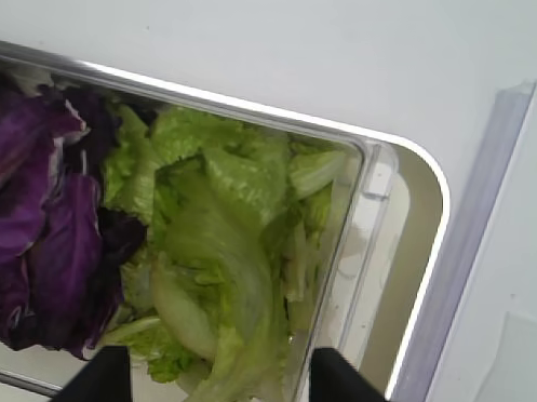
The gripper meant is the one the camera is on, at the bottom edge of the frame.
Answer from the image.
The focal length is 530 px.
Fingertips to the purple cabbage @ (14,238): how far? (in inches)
6
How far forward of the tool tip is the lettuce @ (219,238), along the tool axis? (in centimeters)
10
